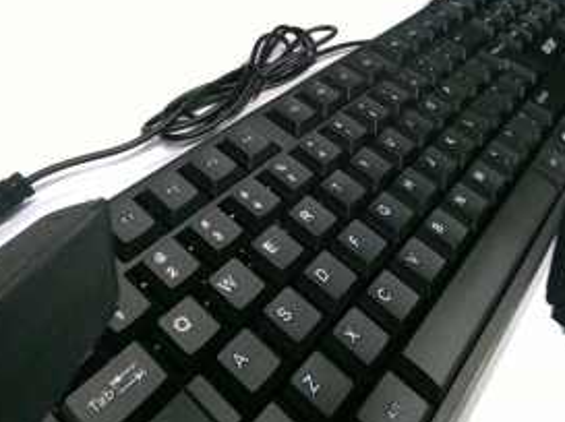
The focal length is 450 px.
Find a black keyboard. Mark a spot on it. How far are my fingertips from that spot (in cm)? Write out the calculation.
Where the fingertips would meet: at (330, 216), depth ≈ 11.4 cm
Black keyboard: at (332, 243), depth ≈ 15.9 cm
Forward = object depth − fingertip depth = 15.9 − 11.4 = 4.5 cm
Right of the fingertips ≈ 0.5 cm
Down from the fingertips ≈ 1.3 cm
Distance = √(forward² + right² + down²) = √(4.5² + 0.5² + 1.3²) = 4.7 cm
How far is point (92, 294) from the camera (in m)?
0.079
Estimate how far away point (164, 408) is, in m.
0.115
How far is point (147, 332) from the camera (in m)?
0.130
